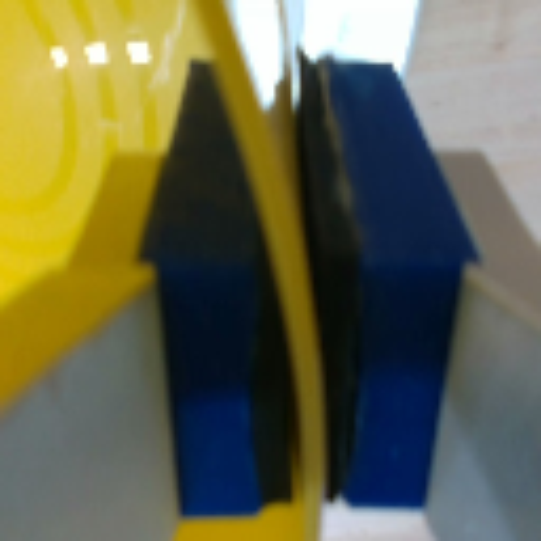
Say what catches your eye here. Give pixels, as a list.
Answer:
- thin yellow vessel (65, 192)

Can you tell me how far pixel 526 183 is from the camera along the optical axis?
237 millimetres

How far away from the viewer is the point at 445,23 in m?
0.20

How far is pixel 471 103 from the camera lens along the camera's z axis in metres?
0.22

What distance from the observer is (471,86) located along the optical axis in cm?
21.5

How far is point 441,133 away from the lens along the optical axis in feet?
0.74

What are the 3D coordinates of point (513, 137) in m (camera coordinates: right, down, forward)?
(0.104, -0.042, 0.226)

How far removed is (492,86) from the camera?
0.705 ft

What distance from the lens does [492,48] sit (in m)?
0.21

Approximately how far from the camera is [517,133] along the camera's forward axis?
0.738 feet
